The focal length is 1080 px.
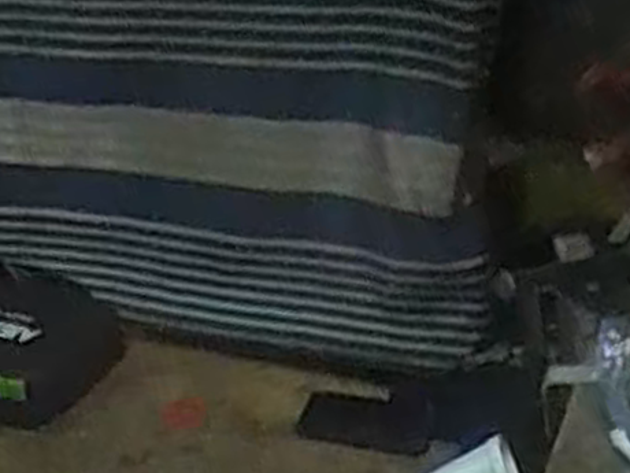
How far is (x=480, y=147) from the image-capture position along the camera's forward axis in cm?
144.0

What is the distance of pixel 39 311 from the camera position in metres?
1.611

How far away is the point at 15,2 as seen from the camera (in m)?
1.499

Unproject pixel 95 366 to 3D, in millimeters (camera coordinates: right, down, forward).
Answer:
(-321, 190, 1583)

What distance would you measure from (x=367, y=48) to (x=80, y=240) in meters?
0.522

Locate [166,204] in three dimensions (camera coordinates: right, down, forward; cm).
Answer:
(-20.5, -4.4, 149.0)

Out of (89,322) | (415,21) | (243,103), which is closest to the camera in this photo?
(415,21)

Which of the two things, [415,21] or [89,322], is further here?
[89,322]

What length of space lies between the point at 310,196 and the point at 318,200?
0.052 feet

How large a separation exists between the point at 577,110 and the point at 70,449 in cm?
78.9

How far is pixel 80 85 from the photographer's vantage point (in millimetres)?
1554

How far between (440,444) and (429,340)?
138mm

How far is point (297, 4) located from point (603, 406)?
66.0cm

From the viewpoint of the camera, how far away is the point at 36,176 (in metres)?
1.536

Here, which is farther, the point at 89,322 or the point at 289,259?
the point at 89,322

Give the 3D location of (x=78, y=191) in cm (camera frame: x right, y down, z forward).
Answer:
(-33.2, -6.4, 152.0)

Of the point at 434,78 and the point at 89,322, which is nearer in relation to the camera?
the point at 434,78

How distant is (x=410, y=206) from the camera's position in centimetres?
132.7

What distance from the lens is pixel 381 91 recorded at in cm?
135.4

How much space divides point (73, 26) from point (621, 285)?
835 mm

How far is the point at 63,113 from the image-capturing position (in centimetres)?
149.2

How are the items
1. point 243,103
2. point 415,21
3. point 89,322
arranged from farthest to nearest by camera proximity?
1. point 89,322
2. point 243,103
3. point 415,21

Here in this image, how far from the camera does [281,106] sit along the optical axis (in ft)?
4.566
